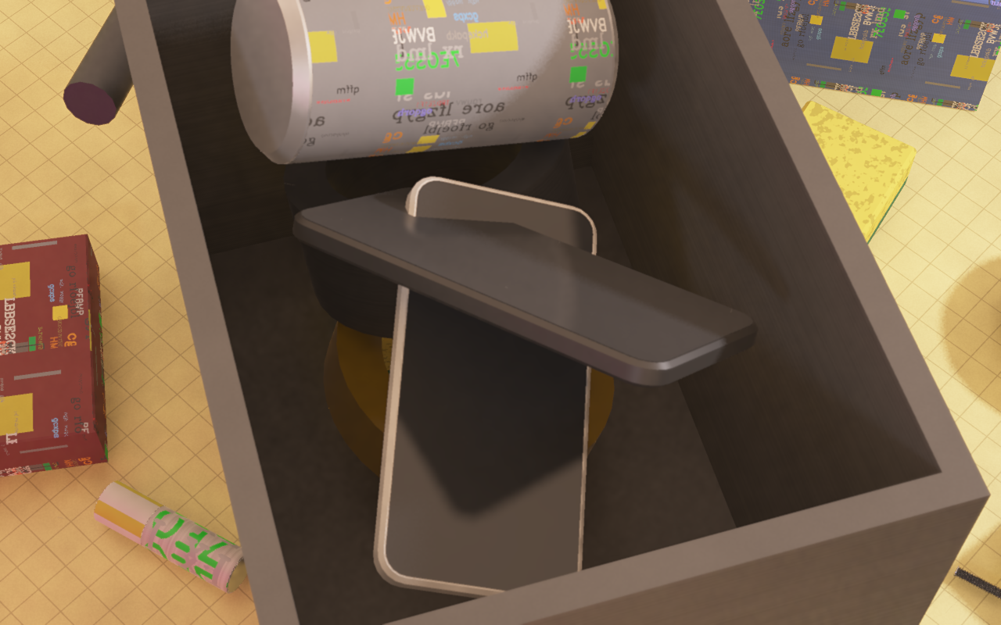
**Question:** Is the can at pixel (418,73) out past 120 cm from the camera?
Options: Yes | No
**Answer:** No

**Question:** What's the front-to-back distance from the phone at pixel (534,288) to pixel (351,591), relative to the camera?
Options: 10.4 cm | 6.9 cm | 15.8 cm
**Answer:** 15.8 cm

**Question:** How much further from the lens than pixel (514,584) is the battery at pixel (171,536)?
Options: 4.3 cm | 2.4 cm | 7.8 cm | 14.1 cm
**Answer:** 14.1 cm

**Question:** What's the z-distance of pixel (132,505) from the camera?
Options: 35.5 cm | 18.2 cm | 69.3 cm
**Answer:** 69.3 cm

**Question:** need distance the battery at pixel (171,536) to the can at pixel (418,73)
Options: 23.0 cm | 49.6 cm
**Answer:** 23.0 cm

